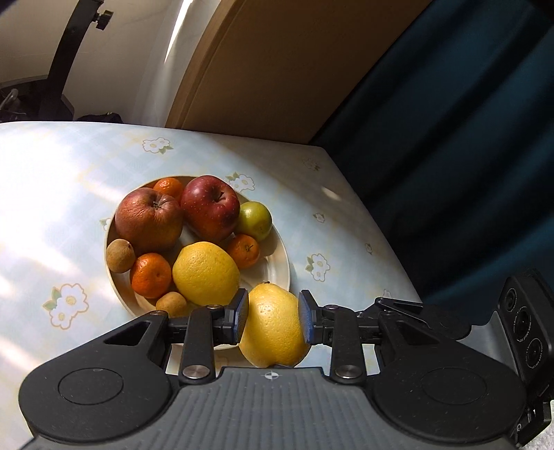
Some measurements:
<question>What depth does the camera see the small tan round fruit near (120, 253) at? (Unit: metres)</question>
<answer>0.170 m.</answer>
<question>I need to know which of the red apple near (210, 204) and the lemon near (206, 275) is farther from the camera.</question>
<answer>The red apple.</answer>
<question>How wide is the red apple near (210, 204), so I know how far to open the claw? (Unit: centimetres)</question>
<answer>6.4 cm.</answer>
